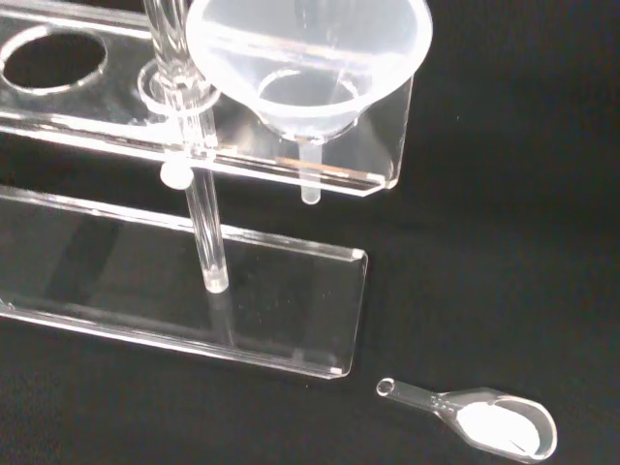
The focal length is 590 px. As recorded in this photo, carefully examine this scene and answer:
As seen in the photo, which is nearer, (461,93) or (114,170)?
(114,170)

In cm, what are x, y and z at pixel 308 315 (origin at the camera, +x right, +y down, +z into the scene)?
(-0.3, 5.6, 39.9)

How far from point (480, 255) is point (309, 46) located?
23.9 centimetres

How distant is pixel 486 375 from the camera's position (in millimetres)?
383

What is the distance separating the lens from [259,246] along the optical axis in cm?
42.9

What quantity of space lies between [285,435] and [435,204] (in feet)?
0.686

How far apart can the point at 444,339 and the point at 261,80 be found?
0.745 feet

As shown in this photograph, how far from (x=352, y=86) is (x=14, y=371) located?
0.919 ft

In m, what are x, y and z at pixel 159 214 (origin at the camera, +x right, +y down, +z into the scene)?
(-0.114, -0.014, 0.441)

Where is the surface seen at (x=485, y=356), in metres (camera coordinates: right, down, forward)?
(0.113, 0.081, 0.390)

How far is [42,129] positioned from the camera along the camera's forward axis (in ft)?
0.794

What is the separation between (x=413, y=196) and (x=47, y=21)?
0.282 meters

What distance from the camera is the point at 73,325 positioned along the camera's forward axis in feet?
1.276

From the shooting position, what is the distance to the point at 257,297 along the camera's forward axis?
405 mm

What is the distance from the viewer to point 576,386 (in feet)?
1.252

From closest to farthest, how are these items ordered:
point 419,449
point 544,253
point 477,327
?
point 419,449, point 477,327, point 544,253

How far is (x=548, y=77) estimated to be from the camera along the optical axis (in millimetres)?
549

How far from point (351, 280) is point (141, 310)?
0.471 ft

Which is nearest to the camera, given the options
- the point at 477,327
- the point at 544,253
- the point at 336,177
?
the point at 336,177

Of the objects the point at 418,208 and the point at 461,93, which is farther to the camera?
the point at 461,93

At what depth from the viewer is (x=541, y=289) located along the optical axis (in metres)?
0.421

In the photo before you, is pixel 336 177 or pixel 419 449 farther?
pixel 419 449

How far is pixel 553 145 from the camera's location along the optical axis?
0.500 meters
